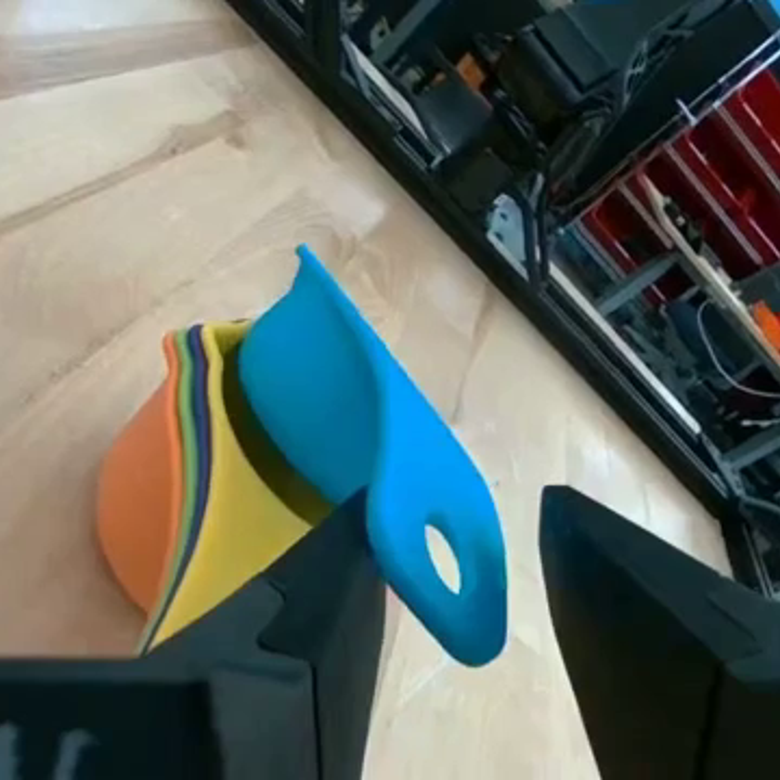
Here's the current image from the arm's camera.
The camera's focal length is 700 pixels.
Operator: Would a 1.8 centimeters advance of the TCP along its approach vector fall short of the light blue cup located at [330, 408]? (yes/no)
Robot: yes
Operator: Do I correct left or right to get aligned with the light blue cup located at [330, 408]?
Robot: left
